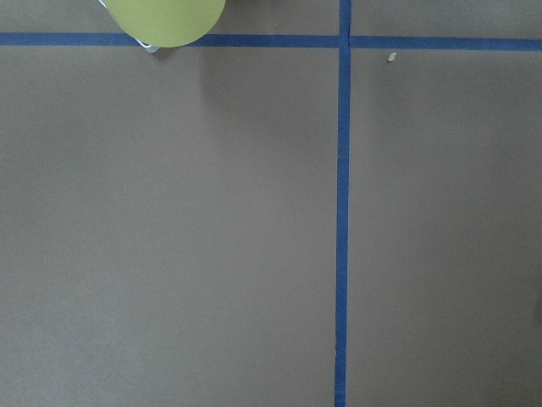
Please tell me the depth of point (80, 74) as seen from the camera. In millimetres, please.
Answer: 314 mm
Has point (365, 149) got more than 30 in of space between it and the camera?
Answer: No
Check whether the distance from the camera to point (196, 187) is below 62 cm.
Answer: Yes
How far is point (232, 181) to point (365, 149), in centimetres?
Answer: 11.4 cm
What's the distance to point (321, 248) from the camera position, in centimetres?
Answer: 33.7 cm
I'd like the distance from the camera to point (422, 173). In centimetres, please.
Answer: 33.5 cm
